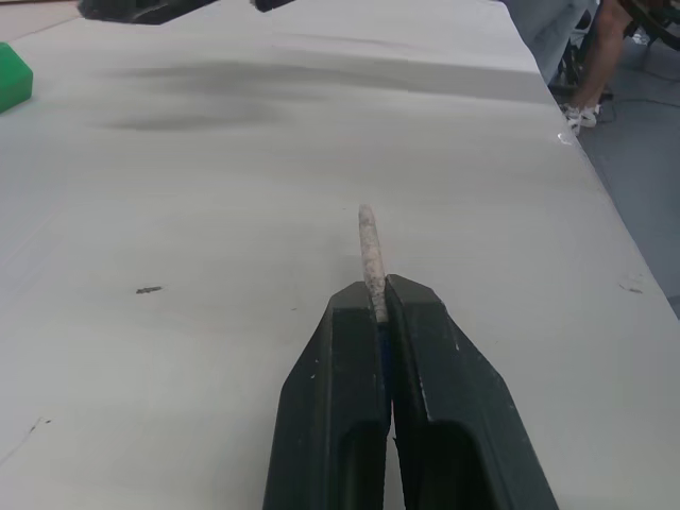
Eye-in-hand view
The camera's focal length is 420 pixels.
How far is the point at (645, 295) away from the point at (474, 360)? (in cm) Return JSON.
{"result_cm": 10.4}

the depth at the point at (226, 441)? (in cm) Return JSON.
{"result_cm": 9.5}

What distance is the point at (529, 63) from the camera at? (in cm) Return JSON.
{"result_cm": 31.4}

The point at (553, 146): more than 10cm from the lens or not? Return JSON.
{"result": true}

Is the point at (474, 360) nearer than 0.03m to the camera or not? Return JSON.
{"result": false}

